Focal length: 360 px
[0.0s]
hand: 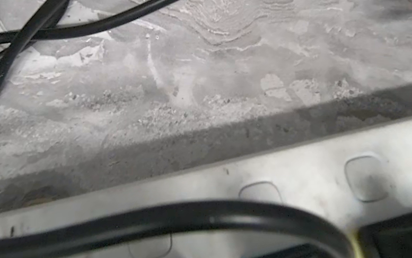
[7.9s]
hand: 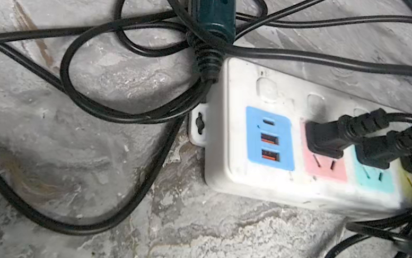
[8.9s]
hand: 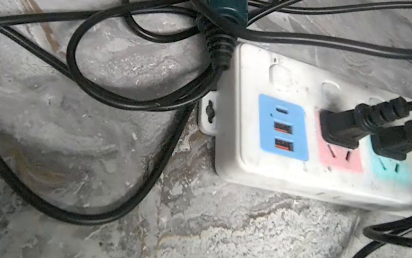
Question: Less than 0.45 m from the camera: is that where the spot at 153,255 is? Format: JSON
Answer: {"estimate": true}

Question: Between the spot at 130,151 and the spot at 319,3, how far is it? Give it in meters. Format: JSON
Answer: {"estimate_m": 0.222}

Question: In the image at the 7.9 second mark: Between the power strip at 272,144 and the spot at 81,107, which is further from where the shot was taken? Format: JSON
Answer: {"estimate": "power strip at 272,144"}

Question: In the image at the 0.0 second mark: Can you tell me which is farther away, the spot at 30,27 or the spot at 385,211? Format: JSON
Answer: {"estimate": "spot at 30,27"}

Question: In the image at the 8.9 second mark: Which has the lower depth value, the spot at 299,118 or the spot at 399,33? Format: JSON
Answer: {"estimate": "spot at 299,118"}

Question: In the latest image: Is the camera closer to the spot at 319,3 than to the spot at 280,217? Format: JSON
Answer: {"estimate": false}

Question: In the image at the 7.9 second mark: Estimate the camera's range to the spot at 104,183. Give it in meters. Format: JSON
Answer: {"estimate_m": 0.198}

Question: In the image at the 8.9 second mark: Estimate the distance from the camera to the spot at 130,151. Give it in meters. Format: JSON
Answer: {"estimate_m": 0.200}

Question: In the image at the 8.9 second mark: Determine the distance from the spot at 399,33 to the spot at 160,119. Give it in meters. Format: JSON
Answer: {"estimate_m": 0.276}

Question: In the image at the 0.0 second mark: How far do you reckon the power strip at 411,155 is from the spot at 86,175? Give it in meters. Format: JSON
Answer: {"estimate_m": 0.122}

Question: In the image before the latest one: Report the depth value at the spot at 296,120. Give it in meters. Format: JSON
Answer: {"estimate_m": 0.242}

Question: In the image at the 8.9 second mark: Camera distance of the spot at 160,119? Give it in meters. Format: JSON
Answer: {"estimate_m": 0.215}

